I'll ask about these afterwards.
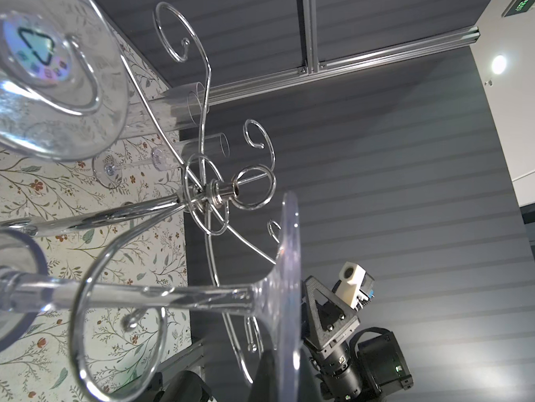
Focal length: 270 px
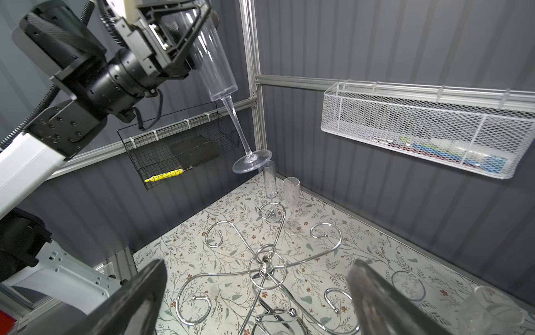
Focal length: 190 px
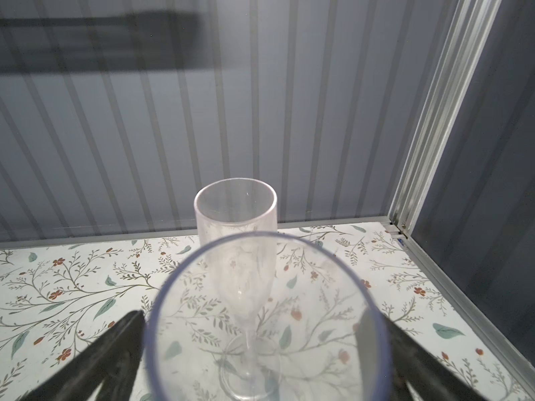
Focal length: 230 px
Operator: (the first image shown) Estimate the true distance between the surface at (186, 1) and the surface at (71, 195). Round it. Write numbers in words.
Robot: nineteen inches
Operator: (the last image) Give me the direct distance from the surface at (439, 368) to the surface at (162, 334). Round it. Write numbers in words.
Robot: four inches
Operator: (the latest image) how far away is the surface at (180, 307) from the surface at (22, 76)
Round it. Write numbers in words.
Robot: seventeen inches
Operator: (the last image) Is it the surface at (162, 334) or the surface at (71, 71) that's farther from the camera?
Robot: the surface at (71, 71)
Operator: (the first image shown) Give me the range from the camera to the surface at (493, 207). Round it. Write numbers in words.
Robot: twenty-seven inches
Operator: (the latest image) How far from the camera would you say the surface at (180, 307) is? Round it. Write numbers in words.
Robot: four inches
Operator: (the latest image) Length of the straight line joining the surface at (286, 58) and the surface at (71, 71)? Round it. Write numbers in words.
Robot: thirteen inches
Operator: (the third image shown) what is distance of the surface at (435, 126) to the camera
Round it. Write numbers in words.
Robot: sixteen inches
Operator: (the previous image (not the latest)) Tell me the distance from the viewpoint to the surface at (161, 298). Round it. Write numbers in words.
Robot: four inches
